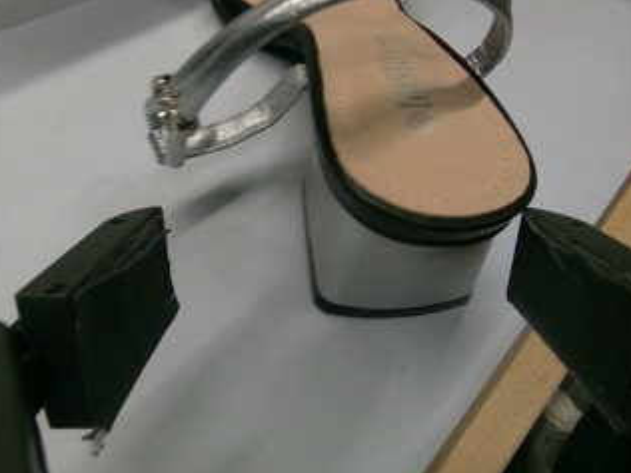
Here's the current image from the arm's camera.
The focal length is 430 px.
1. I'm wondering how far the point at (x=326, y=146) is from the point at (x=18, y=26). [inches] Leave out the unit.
7.1
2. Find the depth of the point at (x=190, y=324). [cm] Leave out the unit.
13.0
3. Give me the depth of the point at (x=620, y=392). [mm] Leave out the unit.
69
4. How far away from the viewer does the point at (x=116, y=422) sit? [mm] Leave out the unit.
115
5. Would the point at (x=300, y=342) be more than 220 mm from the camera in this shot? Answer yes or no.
No.
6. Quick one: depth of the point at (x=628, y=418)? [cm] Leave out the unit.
6.8
